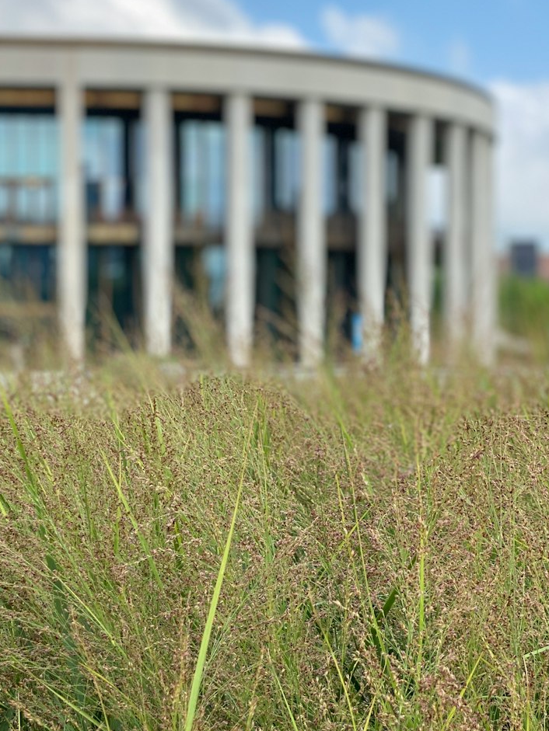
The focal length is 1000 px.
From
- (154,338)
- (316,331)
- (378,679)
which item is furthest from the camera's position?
(316,331)

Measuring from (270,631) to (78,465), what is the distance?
0.62 metres

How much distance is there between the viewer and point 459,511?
2315 millimetres

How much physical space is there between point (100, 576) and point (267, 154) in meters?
31.7

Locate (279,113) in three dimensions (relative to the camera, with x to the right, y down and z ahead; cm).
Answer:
(15, -794, 3176)

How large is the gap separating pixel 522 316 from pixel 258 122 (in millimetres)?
26542

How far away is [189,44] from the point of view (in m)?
29.2

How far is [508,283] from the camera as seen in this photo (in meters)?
62.9

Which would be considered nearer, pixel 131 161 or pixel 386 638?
pixel 386 638

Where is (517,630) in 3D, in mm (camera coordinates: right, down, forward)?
(484, 529, 2003)

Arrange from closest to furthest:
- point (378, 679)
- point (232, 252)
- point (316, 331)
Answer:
1. point (378, 679)
2. point (316, 331)
3. point (232, 252)

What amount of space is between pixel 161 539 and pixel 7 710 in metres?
0.56

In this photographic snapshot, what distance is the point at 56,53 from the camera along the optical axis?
2874cm

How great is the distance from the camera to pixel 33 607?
218 centimetres

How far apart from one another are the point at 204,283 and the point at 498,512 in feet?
12.9

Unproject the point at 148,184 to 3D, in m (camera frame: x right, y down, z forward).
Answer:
(-3.69, -5.32, 29.35)

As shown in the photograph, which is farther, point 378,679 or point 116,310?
point 116,310

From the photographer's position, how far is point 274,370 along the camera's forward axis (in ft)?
15.0

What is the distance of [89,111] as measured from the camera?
101 feet

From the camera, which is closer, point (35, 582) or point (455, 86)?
point (35, 582)

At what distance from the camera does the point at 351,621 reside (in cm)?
210

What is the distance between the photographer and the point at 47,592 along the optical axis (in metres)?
2.11

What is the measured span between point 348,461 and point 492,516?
39 centimetres
